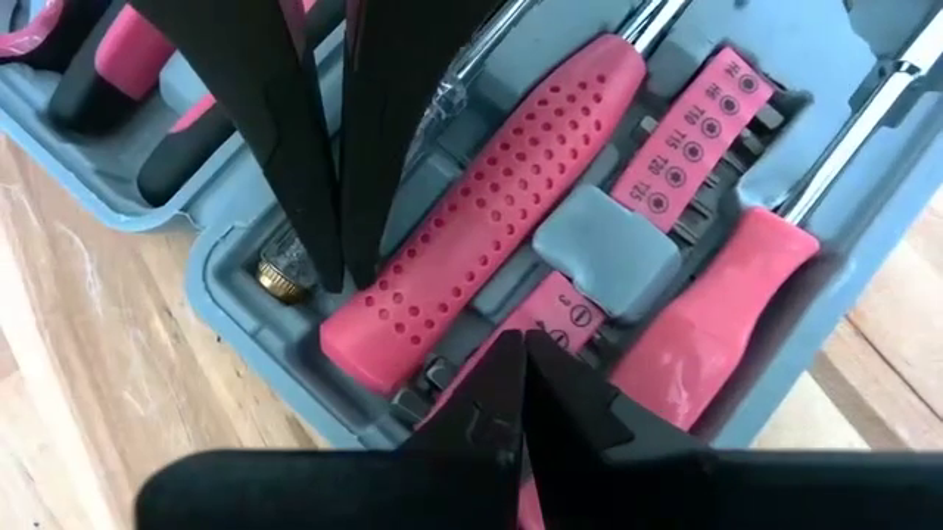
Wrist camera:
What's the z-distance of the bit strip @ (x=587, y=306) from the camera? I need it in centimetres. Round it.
about 10 centimetres
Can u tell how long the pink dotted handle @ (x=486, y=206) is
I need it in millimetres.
about 99 millimetres
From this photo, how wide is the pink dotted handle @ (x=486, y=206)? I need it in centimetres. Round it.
about 2 centimetres
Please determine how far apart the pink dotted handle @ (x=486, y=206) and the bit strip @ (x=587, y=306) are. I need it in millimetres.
about 31 millimetres
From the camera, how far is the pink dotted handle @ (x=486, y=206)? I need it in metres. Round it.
about 0.11 metres
